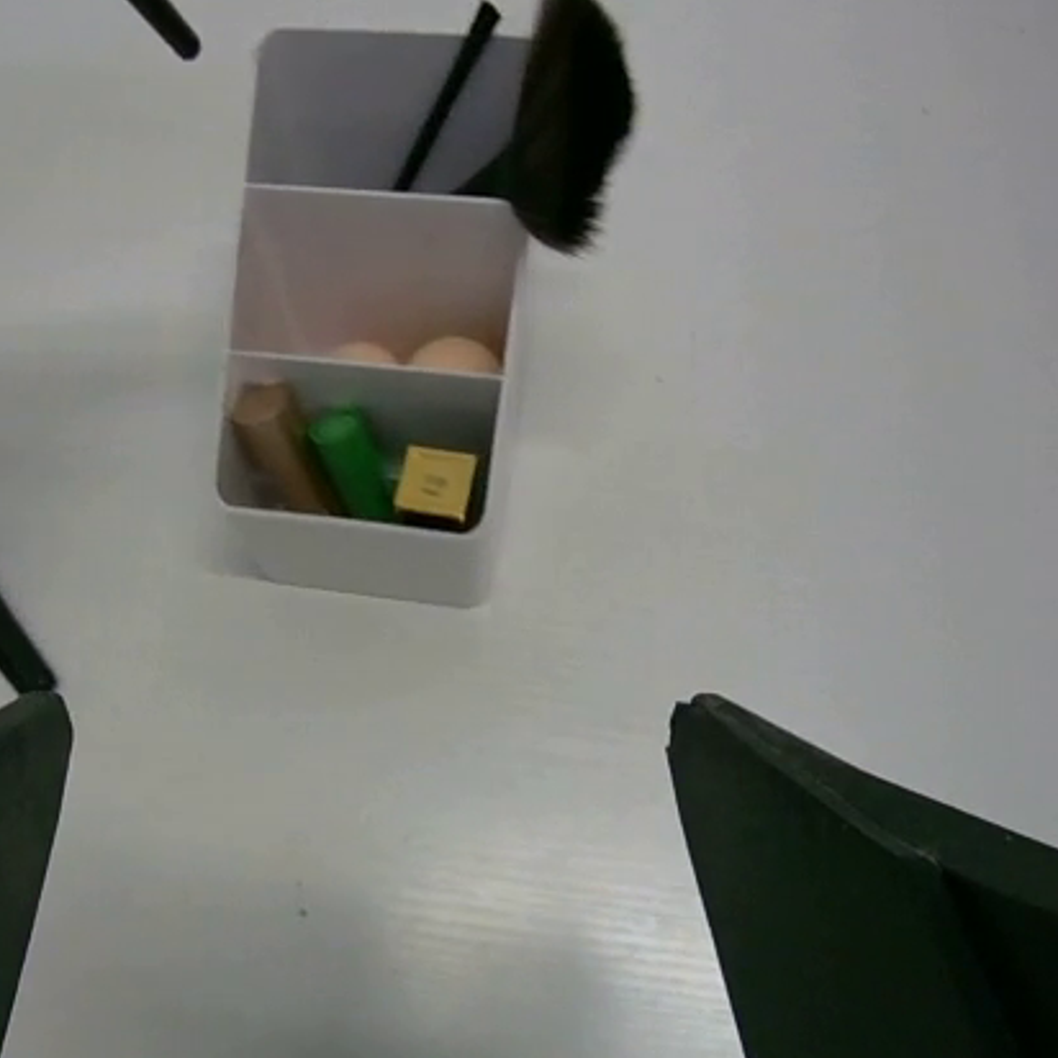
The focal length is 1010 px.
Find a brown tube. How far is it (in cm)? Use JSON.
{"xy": [276, 442], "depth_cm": 34.4}
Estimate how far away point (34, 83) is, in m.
0.519
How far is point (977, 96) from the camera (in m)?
0.452
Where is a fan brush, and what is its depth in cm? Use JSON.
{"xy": [571, 109], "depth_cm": 27.8}
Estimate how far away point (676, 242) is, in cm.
44.1
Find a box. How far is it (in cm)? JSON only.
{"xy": [368, 561], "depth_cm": 36.0}
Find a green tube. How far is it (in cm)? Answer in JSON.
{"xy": [350, 455], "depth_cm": 35.0}
